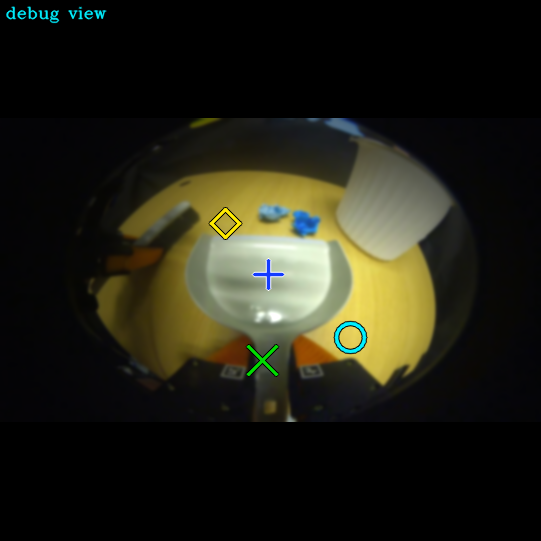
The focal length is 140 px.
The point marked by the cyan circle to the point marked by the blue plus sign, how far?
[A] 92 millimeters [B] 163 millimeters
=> [B] 163 millimeters
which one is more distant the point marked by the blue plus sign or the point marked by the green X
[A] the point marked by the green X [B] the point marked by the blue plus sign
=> [B] the point marked by the blue plus sign
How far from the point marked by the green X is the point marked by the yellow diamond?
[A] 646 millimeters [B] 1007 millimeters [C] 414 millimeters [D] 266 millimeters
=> [D] 266 millimeters
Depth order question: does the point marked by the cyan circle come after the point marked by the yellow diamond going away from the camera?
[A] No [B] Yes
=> [A] No
